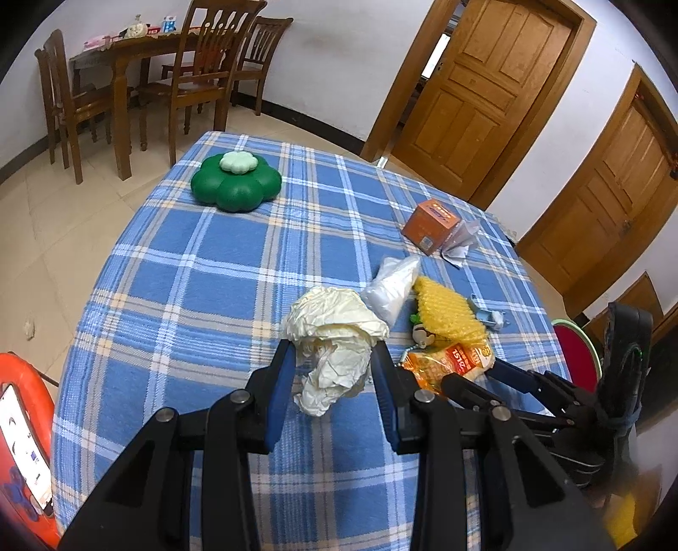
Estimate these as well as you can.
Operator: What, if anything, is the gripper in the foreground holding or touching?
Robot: The gripper appears to be holding a crumpled piece of cream-coloured paper between its jaws.
Operator: What's the spatial distance between the crumpled cream paper ball at pixel <337, 343> and the green flower-shaped container at pixel <235, 182>, in centimeters? Reply in plain English.
Robot: Best guess: 18.9 cm.
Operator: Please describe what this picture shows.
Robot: A black two-jawed gripper is positioned around a crumpled piece of cream paper above a table with a blue plaid cloth, on which a green flower-shaped object, a small orange-brown box and several packaged items rest, while a second black gripper is at the right and wooden chairs, a dining table and wooden doors are in the background.
Operator: Distance of the surface at <339, 222> from the lens, in centimeters? Reply in plain English.
Robot: Around 27.4 cm.
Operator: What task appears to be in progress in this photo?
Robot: Picking up crumpled paper
Operator: the green flower-shaped container at pixel <235, 182> vs the crumpled cream paper ball at pixel <337, 343>, which is further away
Reply in plain English.
Robot: The green flower-shaped container.
